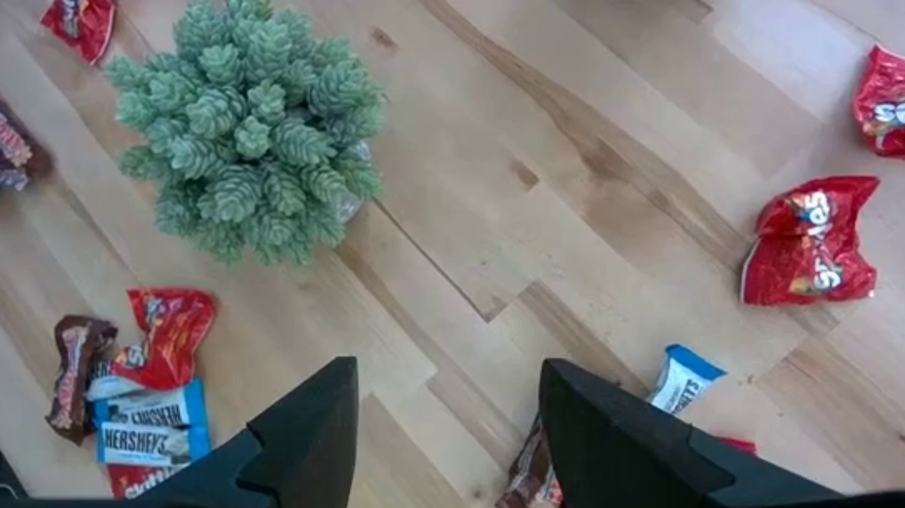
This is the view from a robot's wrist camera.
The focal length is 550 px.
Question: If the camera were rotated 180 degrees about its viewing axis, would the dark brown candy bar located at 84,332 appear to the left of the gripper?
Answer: no

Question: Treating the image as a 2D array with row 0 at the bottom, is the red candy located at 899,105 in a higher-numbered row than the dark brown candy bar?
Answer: yes

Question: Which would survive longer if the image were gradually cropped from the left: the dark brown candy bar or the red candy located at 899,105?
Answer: the red candy

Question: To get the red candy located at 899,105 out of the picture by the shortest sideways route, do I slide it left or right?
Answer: right

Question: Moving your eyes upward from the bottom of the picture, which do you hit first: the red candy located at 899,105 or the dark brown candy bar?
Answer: the dark brown candy bar

